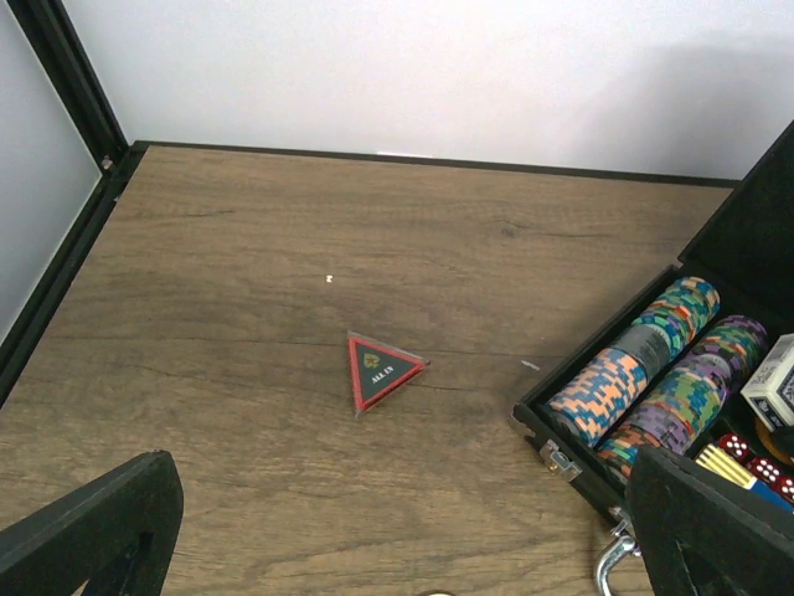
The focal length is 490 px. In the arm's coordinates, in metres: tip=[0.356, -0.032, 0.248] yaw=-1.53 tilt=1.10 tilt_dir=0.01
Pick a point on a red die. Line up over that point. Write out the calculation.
Red die: at (732, 443)
Spot straight below the gripper: below the image
Offset right in the image: about 0.239 m
Offset up in the image: about 0.095 m
Image right, in the arm's axes = (cos(yaw), sin(yaw)) = (cos(-1.53), sin(-1.53)) = (0.041, -0.999)
Image up, in the arm's axes = (-sin(yaw), cos(yaw)) = (0.999, 0.041)
Move = offset right * image right + offset up * image up = 0.239 * (0.041, -0.999) + 0.095 * (0.999, 0.041) = (0.105, -0.235) m
New position = tip + move = (0.356, -0.032) + (0.105, -0.235) = (0.461, -0.267) m
Distance to move = sqrt(0.105^2 + (-0.235)^2) = 0.257 m
Lined up already (within 0.02 m)? 0.257 >= 0.02, so no
